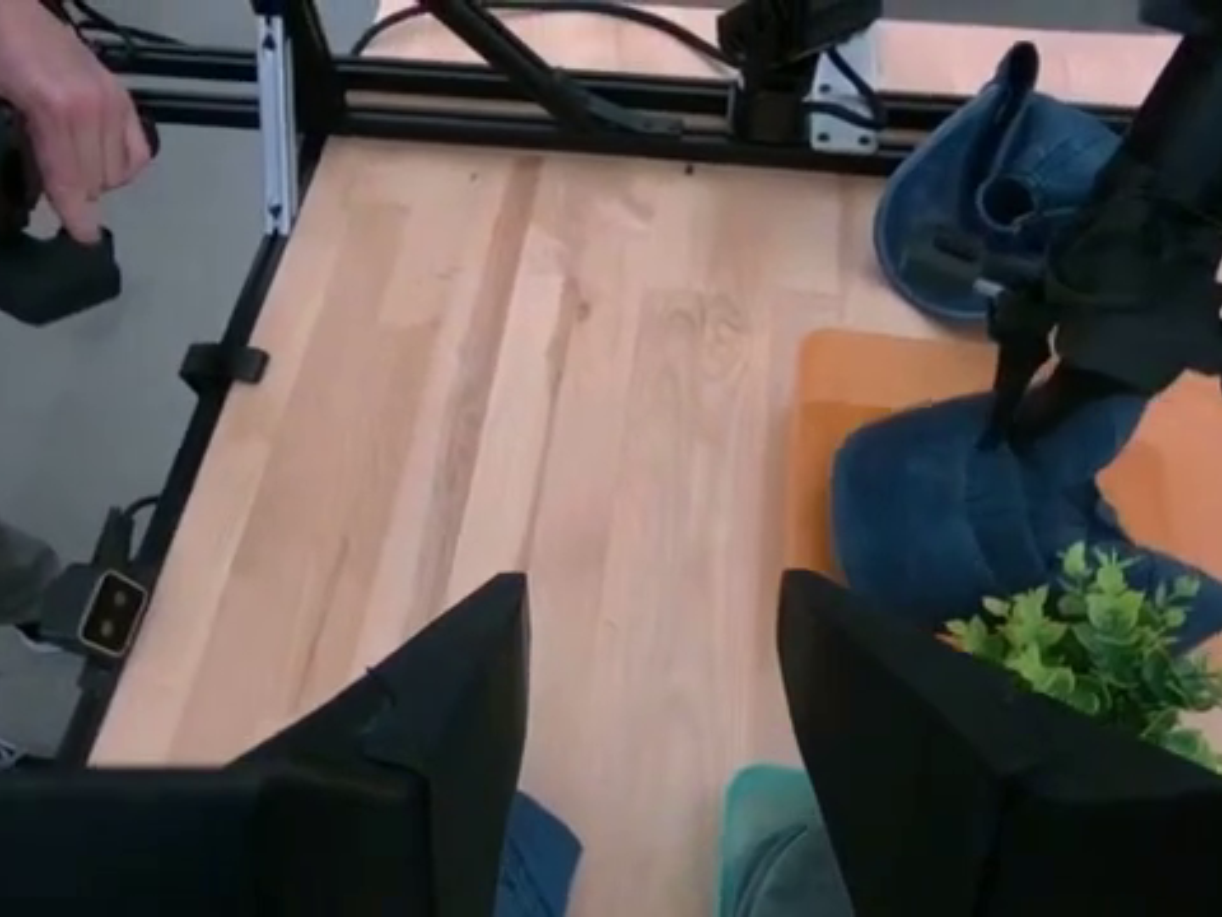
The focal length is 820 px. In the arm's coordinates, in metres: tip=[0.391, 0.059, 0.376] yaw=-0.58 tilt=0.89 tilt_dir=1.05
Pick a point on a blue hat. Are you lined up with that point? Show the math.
Blue hat: pixel (935, 520)
Where the gripper would land if lowered straight down: (640, 855)
Offset right in the image ≈ 0.155 m
Offset up in the image ≈ 0.147 m
Image right, in the arm's axes = (cos(yaw), sin(yaw)) = (cos(-0.58), sin(-0.58)) = (0.836, -0.548)
Image up, in the arm's axes = (-sin(yaw), cos(yaw)) = (0.548, 0.836)
Move = offset right * image right + offset up * image up = 0.155 * (0.836, -0.548) + 0.147 * (0.548, 0.836) = (0.210, 0.038) m
Target = tip + move = (0.391, 0.059) + (0.210, 0.038) = (0.601, 0.097) m
Distance to move = sqrt(0.210^2 + 0.038^2) = 0.213 m
Lined up (within 0.02 m)? 0.213 >= 0.02, so no
